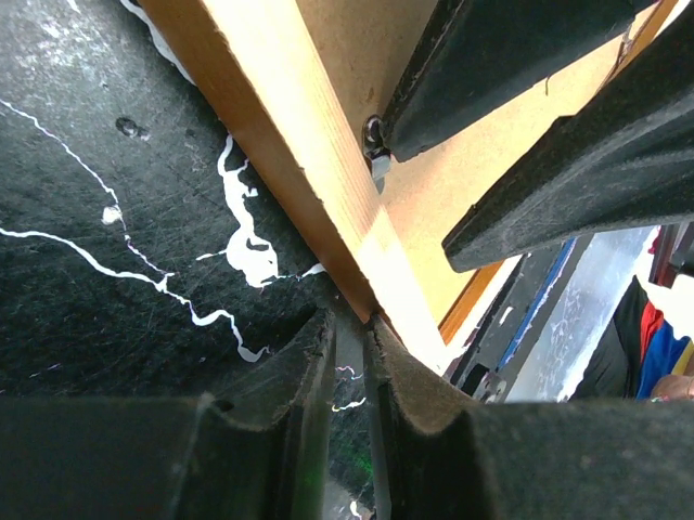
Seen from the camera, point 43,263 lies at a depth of 3 inches.
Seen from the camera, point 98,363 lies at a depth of 4 inches.
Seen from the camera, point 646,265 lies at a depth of 39 inches.
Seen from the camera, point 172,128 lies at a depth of 4 inches.
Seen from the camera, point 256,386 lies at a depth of 3 inches.
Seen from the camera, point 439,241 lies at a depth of 7 inches.
